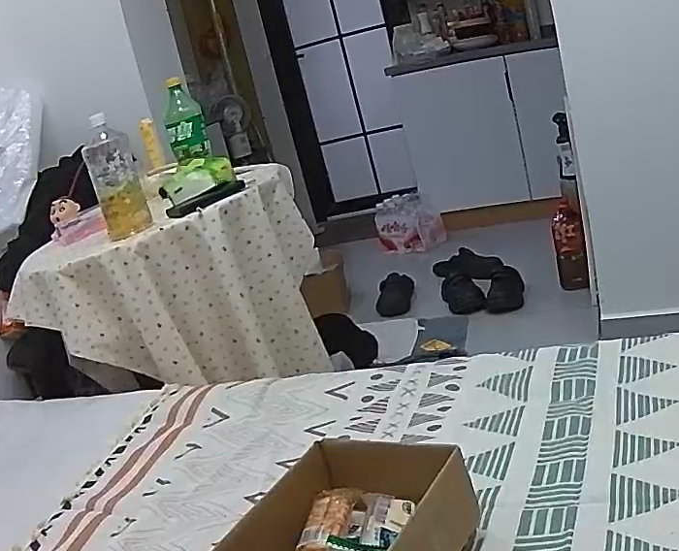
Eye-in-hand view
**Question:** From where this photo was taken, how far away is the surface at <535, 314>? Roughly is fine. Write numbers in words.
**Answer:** two hundred fourteen centimetres

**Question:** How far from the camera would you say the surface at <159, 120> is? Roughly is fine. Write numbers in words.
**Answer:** two hundred eight centimetres

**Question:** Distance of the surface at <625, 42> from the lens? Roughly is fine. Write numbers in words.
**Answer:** one hundred fifty-eight centimetres

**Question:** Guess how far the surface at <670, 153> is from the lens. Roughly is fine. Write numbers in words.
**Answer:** one hundred sixty-four centimetres

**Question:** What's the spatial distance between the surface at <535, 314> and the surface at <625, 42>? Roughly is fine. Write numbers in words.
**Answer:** ninety centimetres

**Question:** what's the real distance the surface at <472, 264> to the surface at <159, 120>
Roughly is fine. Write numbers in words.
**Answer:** one hundred thirteen centimetres

